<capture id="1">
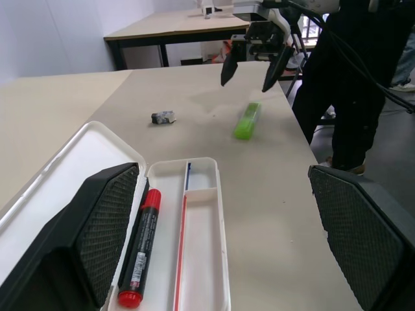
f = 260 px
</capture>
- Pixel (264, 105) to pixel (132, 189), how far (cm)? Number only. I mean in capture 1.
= 41.9
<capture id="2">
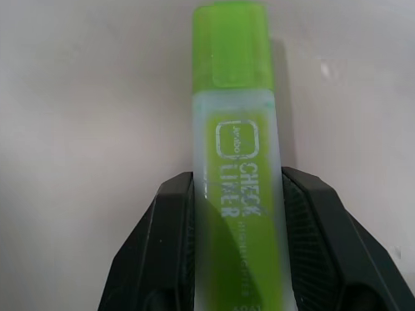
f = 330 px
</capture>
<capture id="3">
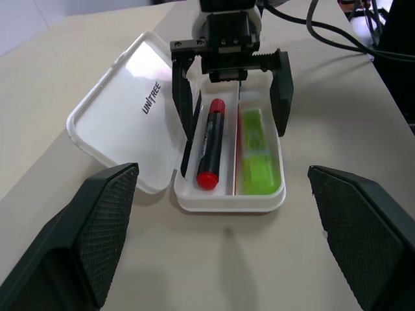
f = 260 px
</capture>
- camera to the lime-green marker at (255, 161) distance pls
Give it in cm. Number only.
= 21.5
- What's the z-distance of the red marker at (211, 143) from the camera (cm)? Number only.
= 23.4
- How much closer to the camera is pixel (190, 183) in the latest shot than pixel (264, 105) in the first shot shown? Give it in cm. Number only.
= 25.4
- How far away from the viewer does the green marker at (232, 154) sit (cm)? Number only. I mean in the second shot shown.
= 8.4
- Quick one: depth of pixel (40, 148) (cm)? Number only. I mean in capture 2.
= 10.6
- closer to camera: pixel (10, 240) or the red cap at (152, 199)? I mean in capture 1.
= pixel (10, 240)
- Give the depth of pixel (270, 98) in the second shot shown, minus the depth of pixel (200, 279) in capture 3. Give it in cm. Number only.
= -7.9
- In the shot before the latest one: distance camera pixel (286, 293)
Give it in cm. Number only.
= 7.7
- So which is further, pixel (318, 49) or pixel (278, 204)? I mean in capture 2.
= pixel (318, 49)
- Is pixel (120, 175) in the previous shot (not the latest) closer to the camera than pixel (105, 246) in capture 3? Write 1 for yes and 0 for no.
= 0
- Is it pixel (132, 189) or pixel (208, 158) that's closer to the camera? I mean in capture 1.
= pixel (132, 189)
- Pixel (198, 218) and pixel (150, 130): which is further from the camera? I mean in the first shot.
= pixel (150, 130)
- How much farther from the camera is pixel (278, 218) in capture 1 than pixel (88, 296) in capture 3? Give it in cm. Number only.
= 18.7
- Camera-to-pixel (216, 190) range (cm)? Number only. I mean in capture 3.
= 21.6
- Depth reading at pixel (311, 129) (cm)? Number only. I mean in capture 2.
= 10.6
